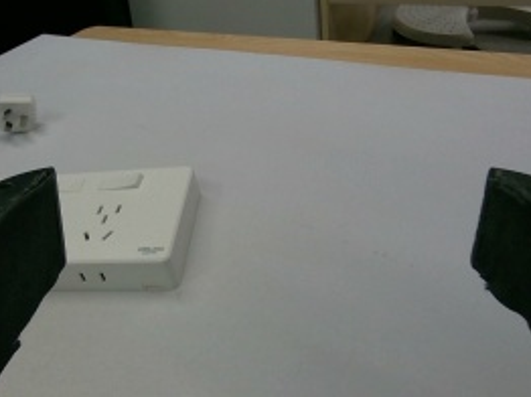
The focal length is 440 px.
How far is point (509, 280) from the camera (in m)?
0.083
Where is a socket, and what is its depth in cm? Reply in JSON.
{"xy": [126, 209], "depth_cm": 27.8}
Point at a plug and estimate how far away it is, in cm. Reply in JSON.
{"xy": [17, 104], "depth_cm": 42.4}
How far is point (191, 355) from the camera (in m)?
0.215
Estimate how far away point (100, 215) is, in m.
0.277
